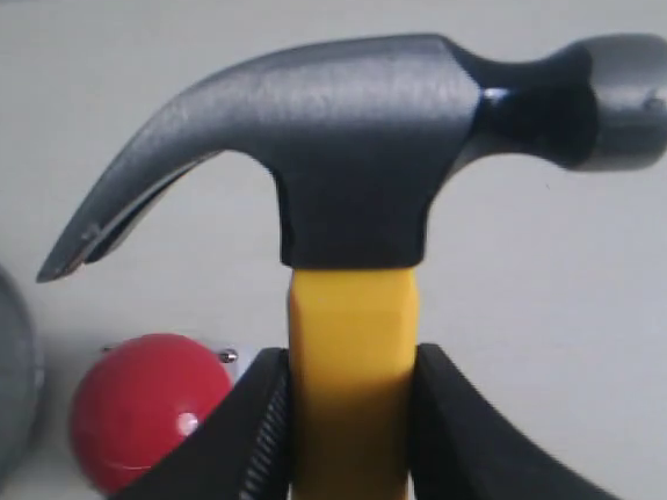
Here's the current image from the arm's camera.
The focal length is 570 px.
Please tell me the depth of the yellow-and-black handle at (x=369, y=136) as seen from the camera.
0.084 m
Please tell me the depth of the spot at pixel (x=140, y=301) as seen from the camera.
0.371 m
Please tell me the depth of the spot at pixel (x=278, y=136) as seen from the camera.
0.085 m
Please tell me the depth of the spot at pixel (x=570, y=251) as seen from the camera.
0.347 m
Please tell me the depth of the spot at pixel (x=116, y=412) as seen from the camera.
0.284 m
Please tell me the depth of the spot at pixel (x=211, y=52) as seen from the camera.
0.397 m
